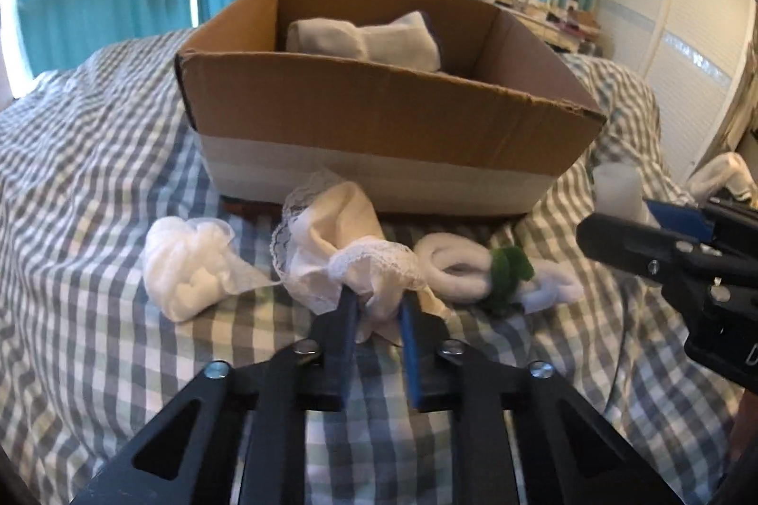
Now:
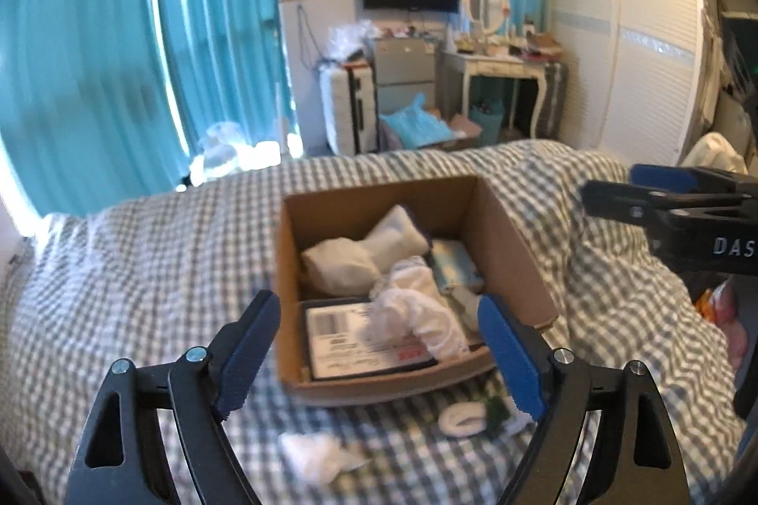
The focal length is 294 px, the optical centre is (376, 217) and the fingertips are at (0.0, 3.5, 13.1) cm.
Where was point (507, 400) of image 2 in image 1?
[528, 249]
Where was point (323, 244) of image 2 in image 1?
[313, 19]
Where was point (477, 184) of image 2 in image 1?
[499, 15]
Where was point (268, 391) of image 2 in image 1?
[180, 181]
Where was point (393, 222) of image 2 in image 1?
[406, 20]
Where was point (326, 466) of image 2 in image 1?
[191, 275]
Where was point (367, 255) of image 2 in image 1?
[361, 32]
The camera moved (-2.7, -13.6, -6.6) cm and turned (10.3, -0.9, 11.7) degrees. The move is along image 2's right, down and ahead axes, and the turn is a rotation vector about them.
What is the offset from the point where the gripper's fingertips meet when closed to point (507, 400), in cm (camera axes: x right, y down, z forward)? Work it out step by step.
Same point in image 1: (528, 249)
Lens distortion: too large to triangulate
Depth by eye ≈ 21.4 cm
Right of the camera ≈ 12.2 cm
Down from the camera ≈ 17.0 cm
Offset = (right, down, depth) - fingertips = (12.2, 17.0, 21.4) - (0.0, 3.5, 13.1) = (12.2, 13.5, 8.3) cm
Between the fingers? no
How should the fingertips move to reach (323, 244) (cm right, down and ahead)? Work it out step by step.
Same point in image 1: (313, 19)
Lens distortion: too large to triangulate
Depth by eye ≈ 28.9 cm
Right of the camera = (x - centre x) × depth / focal length = (323 - 376) × 28.9 / 294 = -5.2 cm
Down from the camera = (y - centre y) × depth / focal length = (244 - 217) × 28.9 / 294 = 2.7 cm
Offset = (right, down, depth) - fingertips = (-5.2, 2.7, 28.9) - (0.0, 3.5, 13.1) = (-5.2, -0.8, 15.8) cm
Between the fingers? no
